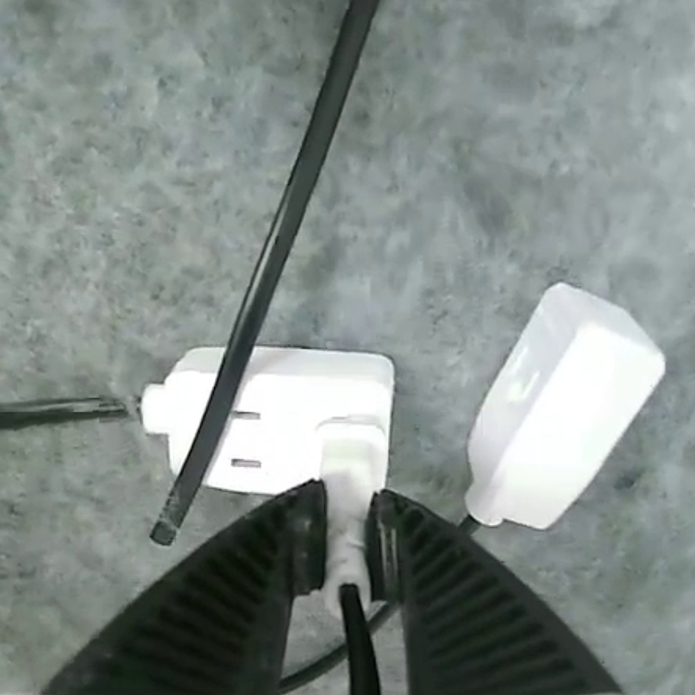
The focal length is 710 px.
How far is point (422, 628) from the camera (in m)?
0.09
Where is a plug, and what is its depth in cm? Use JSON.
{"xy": [581, 373], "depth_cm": 14.6}
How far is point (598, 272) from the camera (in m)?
0.17
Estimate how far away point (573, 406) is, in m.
0.15
